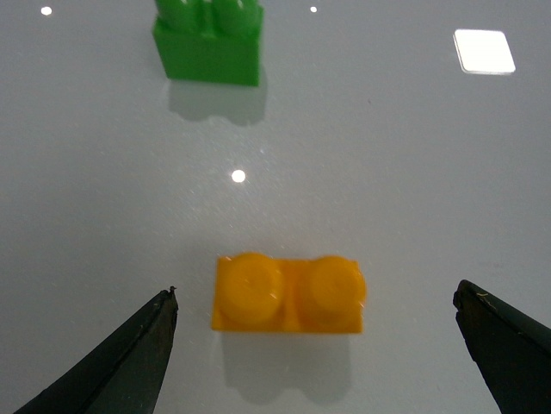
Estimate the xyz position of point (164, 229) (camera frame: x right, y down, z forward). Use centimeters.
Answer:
(-6.4, 1.0, 19.9)

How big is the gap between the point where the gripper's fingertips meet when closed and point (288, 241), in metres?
0.10

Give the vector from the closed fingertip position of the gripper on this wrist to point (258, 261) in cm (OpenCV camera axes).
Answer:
(-1.5, -0.2, 3.0)

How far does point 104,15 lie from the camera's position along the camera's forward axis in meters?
0.26

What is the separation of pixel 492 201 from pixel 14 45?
34.3 cm

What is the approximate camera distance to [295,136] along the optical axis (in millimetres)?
226

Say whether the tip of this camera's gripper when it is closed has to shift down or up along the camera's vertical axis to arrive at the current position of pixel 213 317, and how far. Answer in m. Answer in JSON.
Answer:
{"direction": "down", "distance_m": 0.021}

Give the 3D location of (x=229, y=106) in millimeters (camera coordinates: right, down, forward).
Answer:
(-31, -71, 232)

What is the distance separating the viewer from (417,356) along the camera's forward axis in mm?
181

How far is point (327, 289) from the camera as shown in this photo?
130 mm

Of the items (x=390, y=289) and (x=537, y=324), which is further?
(x=390, y=289)

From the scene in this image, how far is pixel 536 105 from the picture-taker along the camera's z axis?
0.822 feet

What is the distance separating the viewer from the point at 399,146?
0.23m

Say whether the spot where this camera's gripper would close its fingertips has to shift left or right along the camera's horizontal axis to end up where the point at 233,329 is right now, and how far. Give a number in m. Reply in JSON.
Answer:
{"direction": "left", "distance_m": 0.026}

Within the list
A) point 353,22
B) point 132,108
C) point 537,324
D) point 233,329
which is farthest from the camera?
point 353,22

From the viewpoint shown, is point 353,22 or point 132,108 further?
point 353,22

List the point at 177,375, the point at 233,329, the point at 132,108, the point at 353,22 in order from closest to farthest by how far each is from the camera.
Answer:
the point at 233,329, the point at 177,375, the point at 132,108, the point at 353,22

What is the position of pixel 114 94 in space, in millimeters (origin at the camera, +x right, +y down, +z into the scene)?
(-109, -79, 230)

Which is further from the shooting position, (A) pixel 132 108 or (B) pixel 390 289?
(A) pixel 132 108

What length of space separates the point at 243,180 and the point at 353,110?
0.304 ft

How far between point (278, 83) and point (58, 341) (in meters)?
0.20

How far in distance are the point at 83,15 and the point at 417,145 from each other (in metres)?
0.26

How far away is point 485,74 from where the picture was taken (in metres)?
0.26

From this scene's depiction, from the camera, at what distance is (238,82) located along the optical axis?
231 millimetres

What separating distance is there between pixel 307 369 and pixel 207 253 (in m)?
0.08

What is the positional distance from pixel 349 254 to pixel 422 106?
4.93 inches

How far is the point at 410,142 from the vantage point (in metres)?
0.23
